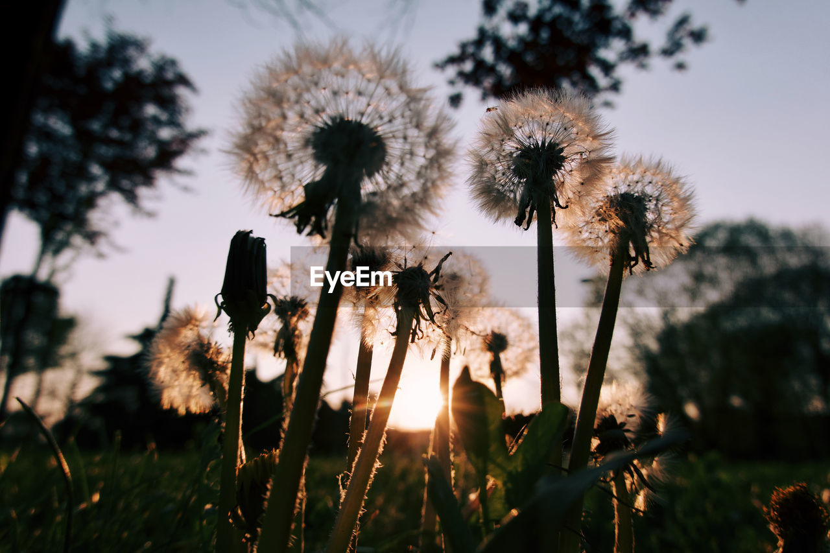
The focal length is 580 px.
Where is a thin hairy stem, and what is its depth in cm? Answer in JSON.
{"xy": [372, 441], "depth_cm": 13.9}
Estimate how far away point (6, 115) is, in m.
0.145
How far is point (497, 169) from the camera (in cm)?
19.7
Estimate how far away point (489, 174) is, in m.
0.199
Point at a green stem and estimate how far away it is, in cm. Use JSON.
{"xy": [307, 388], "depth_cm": 12.1}
